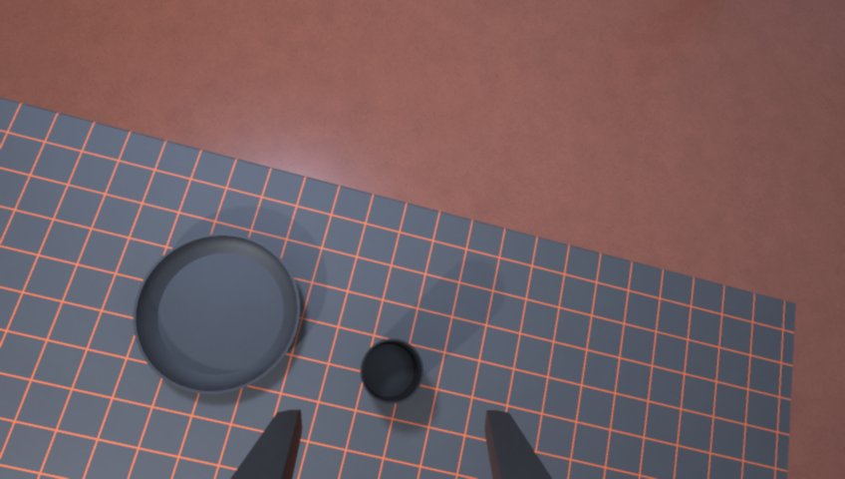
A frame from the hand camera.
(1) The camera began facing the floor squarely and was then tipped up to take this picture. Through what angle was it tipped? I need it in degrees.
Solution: 15
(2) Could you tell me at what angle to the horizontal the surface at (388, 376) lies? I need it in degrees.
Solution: 0
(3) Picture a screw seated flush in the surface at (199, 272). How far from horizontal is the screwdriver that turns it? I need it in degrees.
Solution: 90
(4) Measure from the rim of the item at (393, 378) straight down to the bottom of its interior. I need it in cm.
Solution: 4.6
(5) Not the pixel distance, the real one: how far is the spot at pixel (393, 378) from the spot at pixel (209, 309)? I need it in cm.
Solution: 17.2
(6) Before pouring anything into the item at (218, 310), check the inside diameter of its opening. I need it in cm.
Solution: 13.2
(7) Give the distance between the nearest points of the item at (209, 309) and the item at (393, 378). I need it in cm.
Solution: 6.2
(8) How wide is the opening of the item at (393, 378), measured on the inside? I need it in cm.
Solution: 4.8
